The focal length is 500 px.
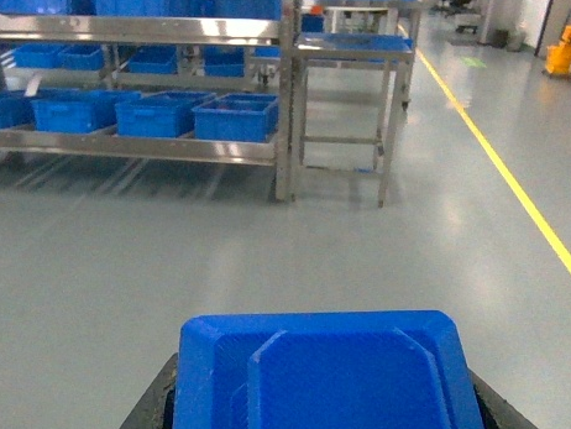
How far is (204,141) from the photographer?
241.2 centimetres

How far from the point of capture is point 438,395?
0.235 feet

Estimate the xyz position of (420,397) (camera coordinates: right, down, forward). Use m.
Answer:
(0.019, 0.027, 0.071)

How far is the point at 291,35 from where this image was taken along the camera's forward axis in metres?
2.30

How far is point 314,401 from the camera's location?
69 mm

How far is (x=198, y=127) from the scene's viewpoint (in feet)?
7.89

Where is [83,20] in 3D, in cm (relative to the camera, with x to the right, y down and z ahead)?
(-87.9, -84.1, 219.9)

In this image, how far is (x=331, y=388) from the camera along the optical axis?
0.229ft

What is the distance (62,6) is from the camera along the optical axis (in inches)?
87.14

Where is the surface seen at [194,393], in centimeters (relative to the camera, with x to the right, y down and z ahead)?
(-1.3, 2.6, 7.0)

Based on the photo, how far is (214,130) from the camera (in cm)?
240.6

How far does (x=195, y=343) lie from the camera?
0.245 ft
